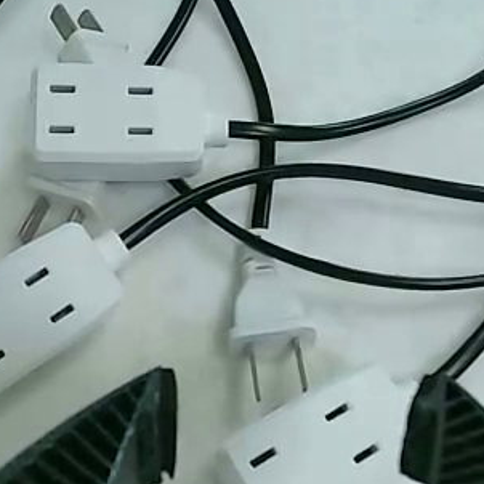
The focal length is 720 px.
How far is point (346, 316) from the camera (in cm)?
21.1
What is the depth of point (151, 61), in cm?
24.4
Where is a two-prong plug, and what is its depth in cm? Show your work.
Pixel: (271, 324)
Edge pixels: (231, 342), (303, 309)
Size in pixels = √((303 - 231)² + (342 - 309)²) = 79 px
Real size ≈ 2.2 cm
Distance from the camera = focal length · real size / size in pixels = 720 · 2.2 / 79 = 20.1 cm
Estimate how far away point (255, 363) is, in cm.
19.7
